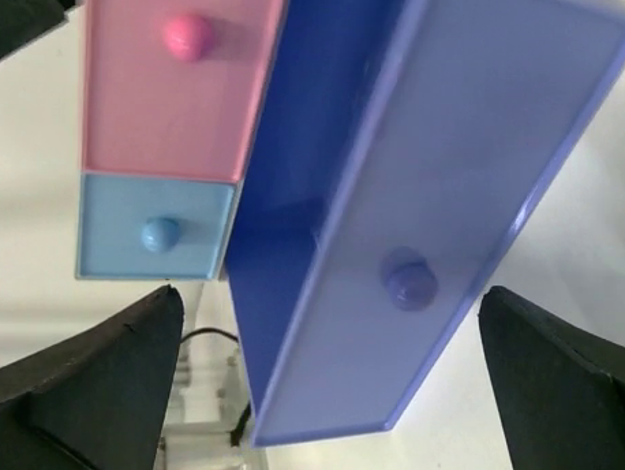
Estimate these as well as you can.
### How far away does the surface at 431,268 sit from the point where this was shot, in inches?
In camera coordinates, the surface at 431,268 has a depth of 8.2 inches.

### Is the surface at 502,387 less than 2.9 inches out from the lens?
No.

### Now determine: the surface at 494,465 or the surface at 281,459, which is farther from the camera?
Ranking the surface at 494,465 and the surface at 281,459 by depth, the farther comes out as the surface at 281,459.

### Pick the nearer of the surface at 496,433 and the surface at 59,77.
Of the surface at 496,433 and the surface at 59,77, nearest the camera position is the surface at 496,433.

